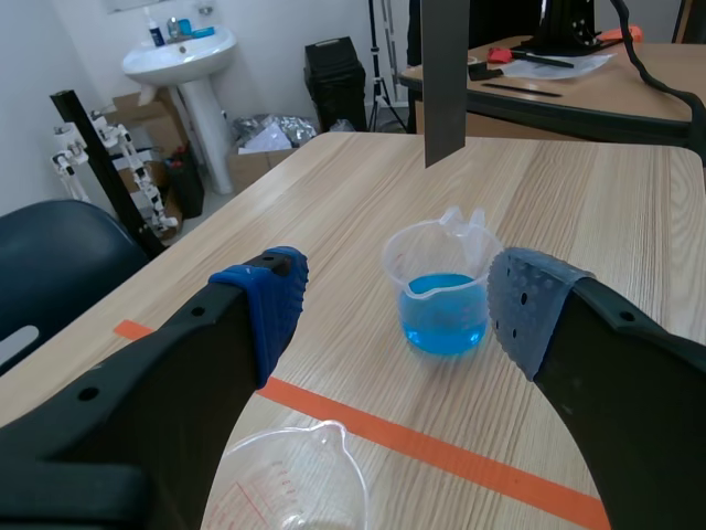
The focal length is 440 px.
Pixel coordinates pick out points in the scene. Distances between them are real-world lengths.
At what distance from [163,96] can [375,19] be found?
3.951 ft

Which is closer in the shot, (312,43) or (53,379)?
(53,379)

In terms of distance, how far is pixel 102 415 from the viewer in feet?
0.21

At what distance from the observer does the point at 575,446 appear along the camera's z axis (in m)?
0.29

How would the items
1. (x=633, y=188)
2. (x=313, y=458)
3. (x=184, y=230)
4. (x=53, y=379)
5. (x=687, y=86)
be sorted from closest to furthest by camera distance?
(x=313, y=458) < (x=53, y=379) < (x=633, y=188) < (x=687, y=86) < (x=184, y=230)

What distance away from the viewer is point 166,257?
1.850 feet

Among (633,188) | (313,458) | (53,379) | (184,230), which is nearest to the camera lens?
(313,458)

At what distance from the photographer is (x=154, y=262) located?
0.56 meters

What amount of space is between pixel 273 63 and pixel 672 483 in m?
2.64

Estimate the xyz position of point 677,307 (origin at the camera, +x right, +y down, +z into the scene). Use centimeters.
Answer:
(27.6, 3.0, 36.9)

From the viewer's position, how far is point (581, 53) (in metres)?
0.93

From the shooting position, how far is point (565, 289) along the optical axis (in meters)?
0.10

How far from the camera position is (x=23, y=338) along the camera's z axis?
1.901 feet

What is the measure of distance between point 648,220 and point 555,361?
0.46m

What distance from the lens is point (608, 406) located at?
8.9cm

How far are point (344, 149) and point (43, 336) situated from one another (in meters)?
0.54

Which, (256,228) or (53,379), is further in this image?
(256,228)

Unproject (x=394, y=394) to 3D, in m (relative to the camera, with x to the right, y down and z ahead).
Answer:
(0.030, 0.097, 0.345)

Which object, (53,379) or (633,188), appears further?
(633,188)

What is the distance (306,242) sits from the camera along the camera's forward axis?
0.54 m

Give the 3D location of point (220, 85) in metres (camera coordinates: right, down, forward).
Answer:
(-0.753, -1.030, 2.375)

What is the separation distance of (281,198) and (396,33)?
7.030 ft

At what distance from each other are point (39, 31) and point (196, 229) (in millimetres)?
2017
